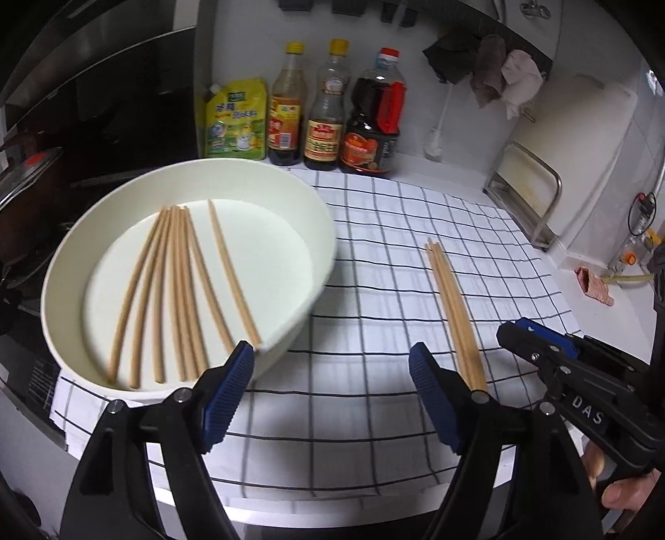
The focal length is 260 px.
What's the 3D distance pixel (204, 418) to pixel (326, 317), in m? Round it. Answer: 0.18 m.
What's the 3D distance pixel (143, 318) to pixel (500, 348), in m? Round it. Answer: 0.37 m.
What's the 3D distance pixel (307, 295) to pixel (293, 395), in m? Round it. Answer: 0.09 m.
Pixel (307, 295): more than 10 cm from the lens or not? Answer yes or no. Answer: Yes.
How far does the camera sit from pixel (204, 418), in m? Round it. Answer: 0.06 m.
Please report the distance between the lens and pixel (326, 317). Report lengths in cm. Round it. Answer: 24 cm.
